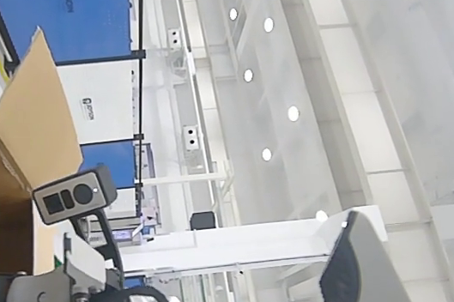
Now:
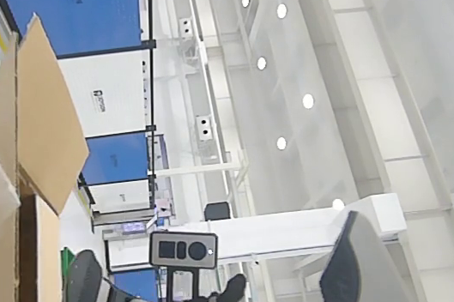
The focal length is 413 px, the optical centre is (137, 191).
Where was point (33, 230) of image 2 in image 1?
[29, 233]
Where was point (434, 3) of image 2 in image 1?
[416, 21]
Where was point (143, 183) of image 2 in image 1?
[130, 191]
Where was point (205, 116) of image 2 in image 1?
[192, 126]
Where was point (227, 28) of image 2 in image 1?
[214, 40]
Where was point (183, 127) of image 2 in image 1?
[170, 136]
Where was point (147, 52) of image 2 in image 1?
[136, 62]
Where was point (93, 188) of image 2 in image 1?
hidden
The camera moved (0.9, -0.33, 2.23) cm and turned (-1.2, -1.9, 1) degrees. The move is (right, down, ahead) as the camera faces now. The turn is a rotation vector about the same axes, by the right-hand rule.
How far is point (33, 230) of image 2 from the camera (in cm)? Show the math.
Same point in image 1: (29, 233)
Lens distortion: small
With the camera's turn undone = (29, 233) rotated by (1.2, 1.9, -1) degrees = (44, 226)
Disparity in x = 44 - 33 = 11 px
Pixels from centre = 44 - 137 = -93 px
Depth = (focal length * move right - pixels from centre * move ahead) / disparity = (413 * 0.9 - (-93) * 2.23) / 11 = (371.7 - (-207.39)) / 11 = 579.09 / 11 = 52.6 cm
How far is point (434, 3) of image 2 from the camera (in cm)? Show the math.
Same point in image 1: (416, 21)
Lens distortion: too large to triangulate
Depth by eye: about 442.8 cm
